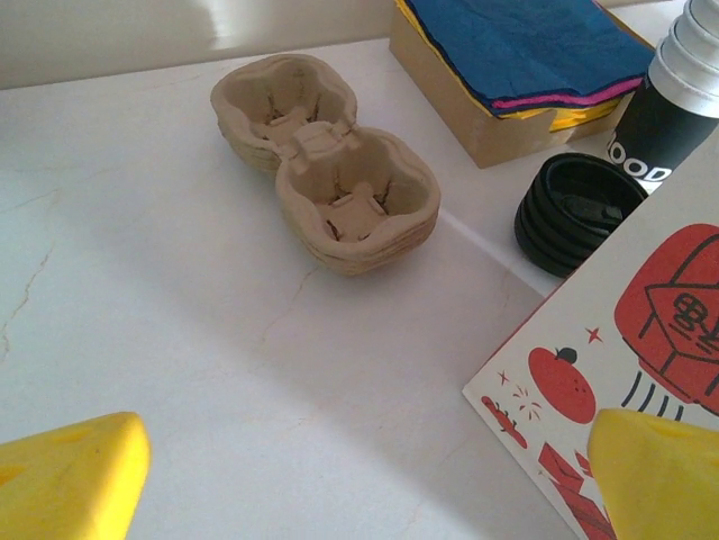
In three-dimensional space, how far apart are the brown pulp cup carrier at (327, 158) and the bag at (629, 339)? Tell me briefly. 9 inches
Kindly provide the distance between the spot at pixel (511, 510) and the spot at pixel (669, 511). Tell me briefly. roughly 9 inches
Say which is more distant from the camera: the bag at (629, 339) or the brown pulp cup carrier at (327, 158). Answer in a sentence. That's the brown pulp cup carrier.
